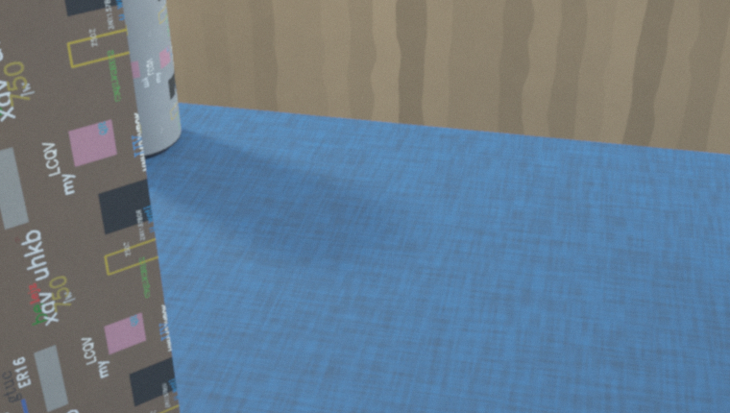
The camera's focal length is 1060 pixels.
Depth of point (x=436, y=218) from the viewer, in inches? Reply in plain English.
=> Approximately 20.7 inches.
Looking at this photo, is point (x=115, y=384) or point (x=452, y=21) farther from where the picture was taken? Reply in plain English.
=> Point (x=452, y=21) is the farther one.
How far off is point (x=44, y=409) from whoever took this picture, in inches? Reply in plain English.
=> 9.7 inches from the camera.
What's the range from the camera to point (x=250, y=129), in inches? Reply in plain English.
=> Somewhere near 23.8 inches.
